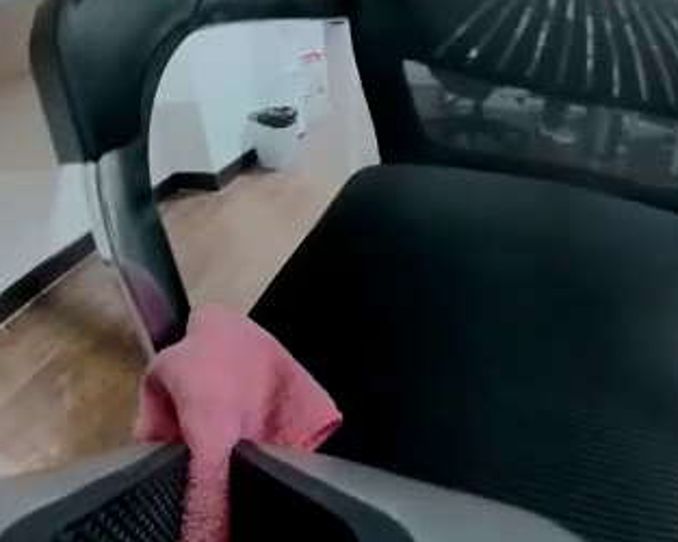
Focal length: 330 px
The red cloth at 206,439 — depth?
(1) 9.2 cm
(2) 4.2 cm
(1)
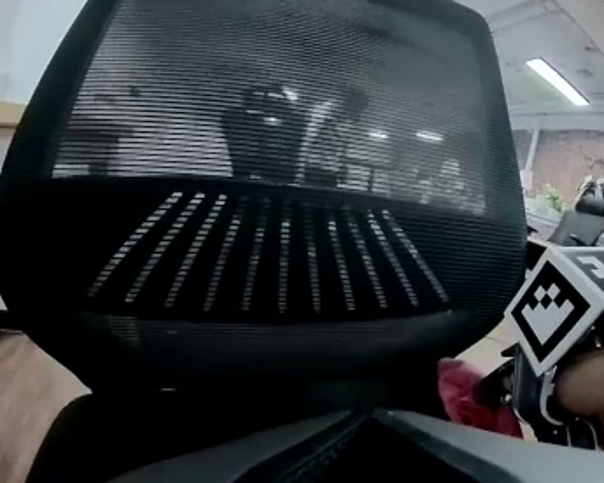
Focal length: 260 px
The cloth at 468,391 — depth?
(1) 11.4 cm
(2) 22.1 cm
(2)
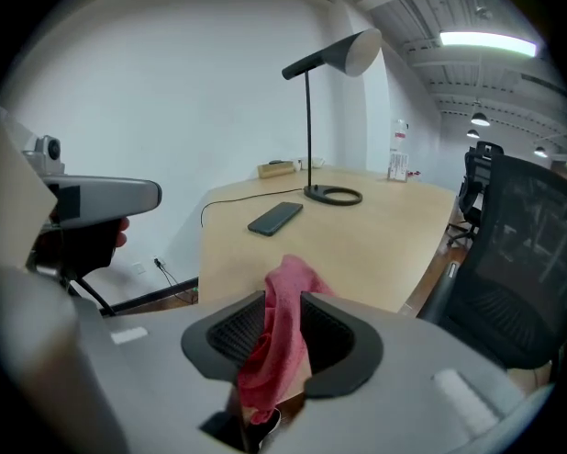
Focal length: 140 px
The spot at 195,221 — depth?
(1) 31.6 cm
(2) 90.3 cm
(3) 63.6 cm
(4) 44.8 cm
(2)
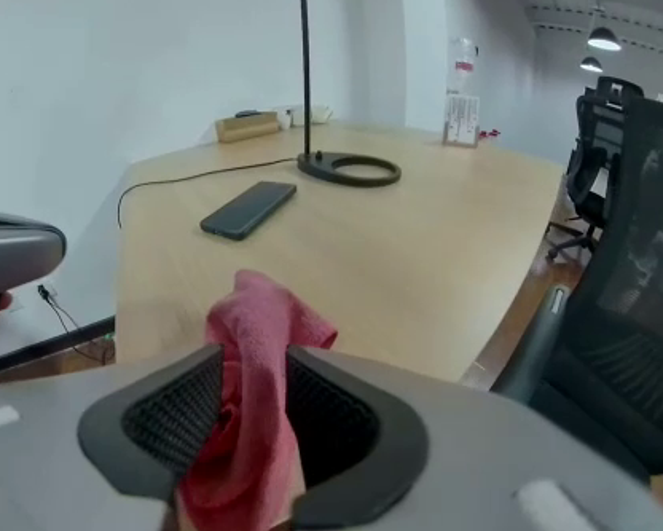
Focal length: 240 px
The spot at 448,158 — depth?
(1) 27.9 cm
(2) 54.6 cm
(2)
